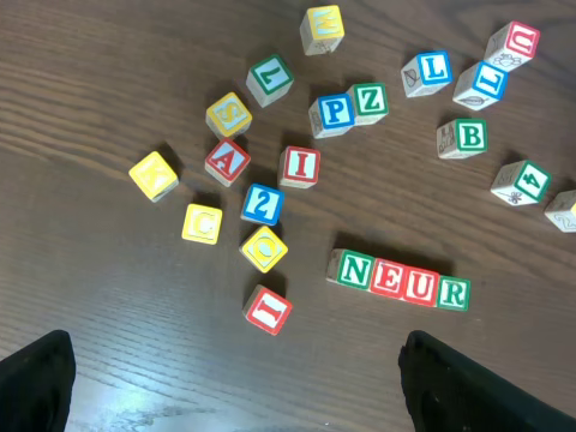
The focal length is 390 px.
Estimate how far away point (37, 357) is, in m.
0.08
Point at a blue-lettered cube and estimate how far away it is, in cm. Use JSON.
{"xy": [427, 73], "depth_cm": 35.5}
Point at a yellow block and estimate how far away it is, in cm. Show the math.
Pixel: (264, 250)
Edge pixels: (251, 262), (276, 236)
Apparent size = √((276 - 251)² + (262 - 236)²) = 36 px
Actual size ≈ 3.0 cm
Distance from the camera = focal length × actual size / apparent size = 390 × 3.0 / 36 = 32.5 cm
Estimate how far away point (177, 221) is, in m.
0.35
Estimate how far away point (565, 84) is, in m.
0.40
